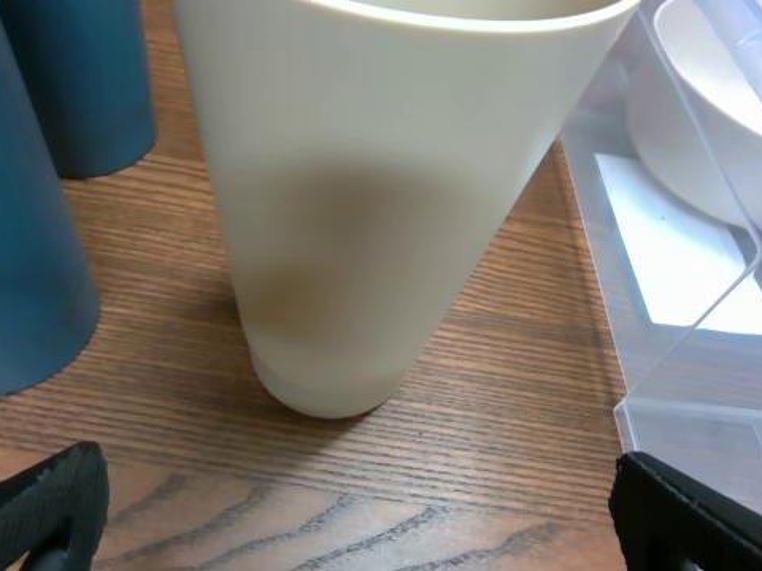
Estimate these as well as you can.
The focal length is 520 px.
Prompt: Determine how far the end effector tips are from the container seen at [723, 105].
(A) 78 cm (B) 38 cm (C) 18 cm
Response: C

